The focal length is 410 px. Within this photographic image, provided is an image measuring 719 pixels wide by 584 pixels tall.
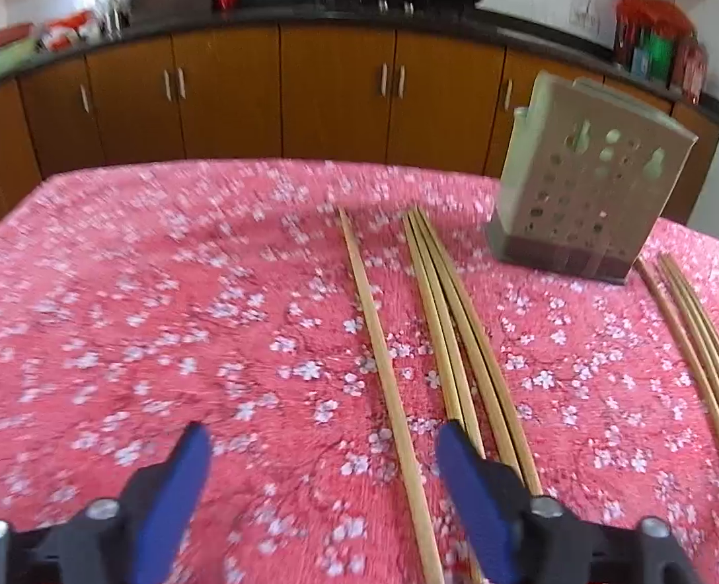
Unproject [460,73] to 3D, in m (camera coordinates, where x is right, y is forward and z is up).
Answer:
(0.350, 1.196, 0.738)

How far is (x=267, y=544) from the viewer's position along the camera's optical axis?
129 mm

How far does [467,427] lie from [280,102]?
1.342 m

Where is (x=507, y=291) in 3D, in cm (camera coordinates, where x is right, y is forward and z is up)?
(9.9, 25.9, 0.2)

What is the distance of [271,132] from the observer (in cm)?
134.2

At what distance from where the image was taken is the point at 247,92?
4.050 ft

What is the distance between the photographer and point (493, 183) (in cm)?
39.0

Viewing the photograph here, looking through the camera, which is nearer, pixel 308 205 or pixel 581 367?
pixel 581 367

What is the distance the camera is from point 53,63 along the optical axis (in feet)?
3.415

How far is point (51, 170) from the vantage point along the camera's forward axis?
1.347 m

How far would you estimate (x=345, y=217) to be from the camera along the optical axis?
305mm

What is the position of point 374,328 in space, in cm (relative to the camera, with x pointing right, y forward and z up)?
(0.8, 21.7, -1.9)

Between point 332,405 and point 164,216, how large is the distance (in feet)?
0.709

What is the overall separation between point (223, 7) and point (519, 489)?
1930 millimetres

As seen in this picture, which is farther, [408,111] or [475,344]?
[408,111]

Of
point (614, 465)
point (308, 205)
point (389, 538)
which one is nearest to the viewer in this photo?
point (389, 538)

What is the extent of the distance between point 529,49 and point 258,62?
909 mm

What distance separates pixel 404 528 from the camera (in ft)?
0.461

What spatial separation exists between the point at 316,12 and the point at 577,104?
1.206m

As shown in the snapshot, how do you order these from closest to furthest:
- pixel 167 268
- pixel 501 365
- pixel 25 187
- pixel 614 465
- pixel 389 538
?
pixel 389 538 < pixel 614 465 < pixel 501 365 < pixel 167 268 < pixel 25 187

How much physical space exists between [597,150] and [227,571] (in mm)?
300

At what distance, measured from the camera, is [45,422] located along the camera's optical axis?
5.93 inches
